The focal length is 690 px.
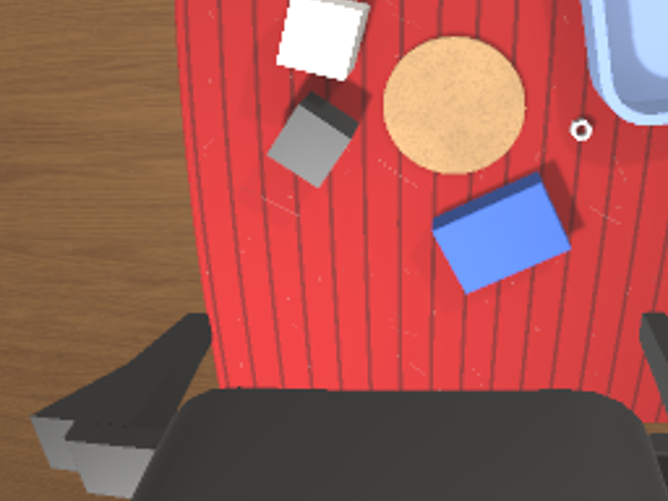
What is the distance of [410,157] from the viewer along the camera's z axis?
457 mm

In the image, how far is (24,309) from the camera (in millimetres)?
1709

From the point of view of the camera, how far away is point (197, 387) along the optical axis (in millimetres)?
1719

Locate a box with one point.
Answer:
[502, 233]

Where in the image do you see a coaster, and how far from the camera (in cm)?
(455, 105), 43.6 cm

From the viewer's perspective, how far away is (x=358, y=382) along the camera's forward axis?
1.805 ft

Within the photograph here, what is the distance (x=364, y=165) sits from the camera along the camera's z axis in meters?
0.469

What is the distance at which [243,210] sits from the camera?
0.499m

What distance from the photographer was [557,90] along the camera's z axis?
424mm

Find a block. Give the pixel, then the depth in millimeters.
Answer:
(322, 35), 393 millimeters

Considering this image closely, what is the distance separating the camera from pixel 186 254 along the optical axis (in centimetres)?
155.1

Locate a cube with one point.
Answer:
(314, 139)
